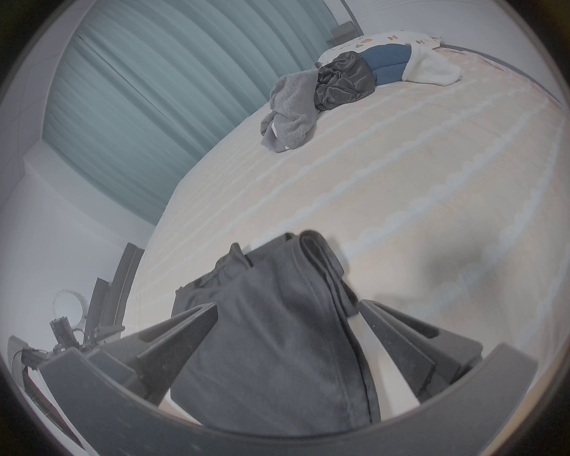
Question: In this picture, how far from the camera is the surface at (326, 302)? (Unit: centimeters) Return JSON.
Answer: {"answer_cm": 11.8}

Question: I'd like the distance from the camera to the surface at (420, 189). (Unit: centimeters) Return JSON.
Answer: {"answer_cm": 12.4}

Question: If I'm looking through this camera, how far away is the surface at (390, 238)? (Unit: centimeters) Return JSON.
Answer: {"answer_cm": 12.5}

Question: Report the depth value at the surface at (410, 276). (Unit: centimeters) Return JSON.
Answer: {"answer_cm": 10.0}

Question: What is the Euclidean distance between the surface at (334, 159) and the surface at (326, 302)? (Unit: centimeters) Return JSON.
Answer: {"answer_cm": 19.6}

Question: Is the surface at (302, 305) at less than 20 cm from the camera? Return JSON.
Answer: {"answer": true}

